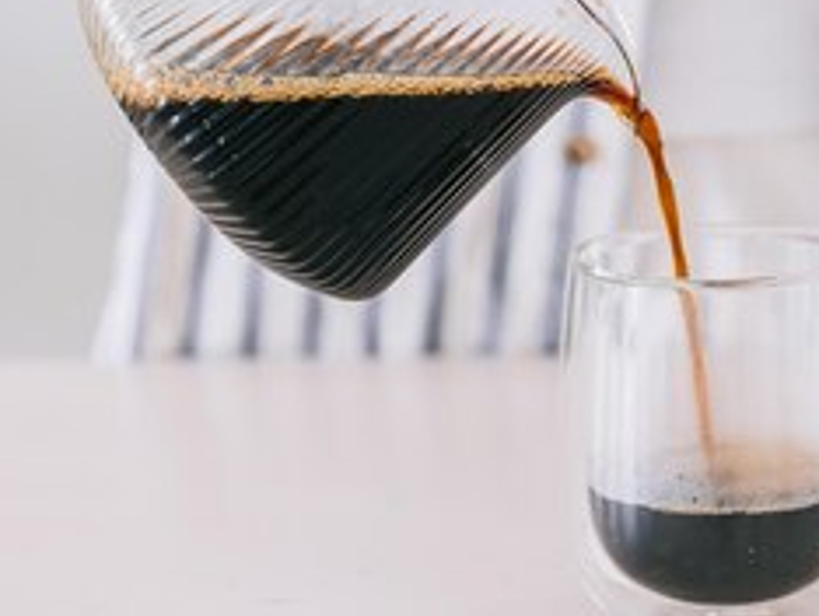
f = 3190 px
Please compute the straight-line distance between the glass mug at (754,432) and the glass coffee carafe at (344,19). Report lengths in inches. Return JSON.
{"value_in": 5.9}

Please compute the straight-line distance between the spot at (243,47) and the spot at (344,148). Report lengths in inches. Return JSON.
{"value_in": 1.4}

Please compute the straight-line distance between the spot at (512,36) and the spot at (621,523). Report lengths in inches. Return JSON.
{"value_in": 5.1}

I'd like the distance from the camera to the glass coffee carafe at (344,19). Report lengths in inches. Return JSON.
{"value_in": 29.4}

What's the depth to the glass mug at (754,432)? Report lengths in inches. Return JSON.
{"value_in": 31.2}

